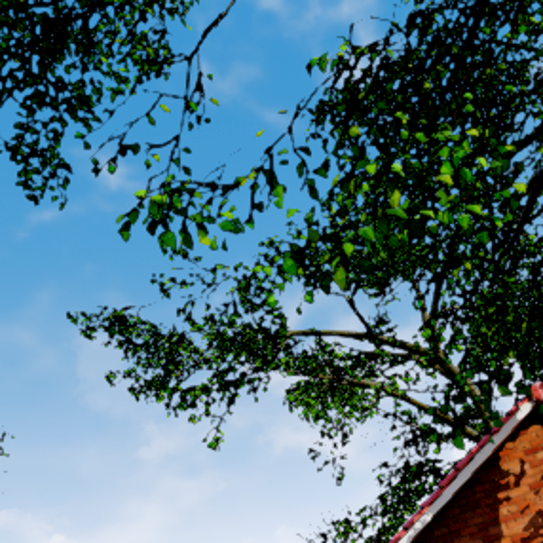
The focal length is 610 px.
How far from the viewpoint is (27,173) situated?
9.40 m

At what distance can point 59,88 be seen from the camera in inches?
349

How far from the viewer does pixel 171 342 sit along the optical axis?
39991mm

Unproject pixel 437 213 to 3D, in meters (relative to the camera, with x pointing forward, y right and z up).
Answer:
(7.28, 2.02, 0.66)

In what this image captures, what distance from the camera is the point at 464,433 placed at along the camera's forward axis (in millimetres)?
31447

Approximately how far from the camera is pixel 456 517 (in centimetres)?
972

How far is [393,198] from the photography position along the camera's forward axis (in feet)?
18.6

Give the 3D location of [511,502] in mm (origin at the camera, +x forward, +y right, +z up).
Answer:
(9603, 4179, -4002)

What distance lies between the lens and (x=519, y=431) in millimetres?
10238

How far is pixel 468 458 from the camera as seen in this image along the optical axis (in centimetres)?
995

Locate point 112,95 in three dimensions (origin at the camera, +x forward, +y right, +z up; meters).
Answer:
(13.17, -2.93, 3.24)

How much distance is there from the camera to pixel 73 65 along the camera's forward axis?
28.9 feet
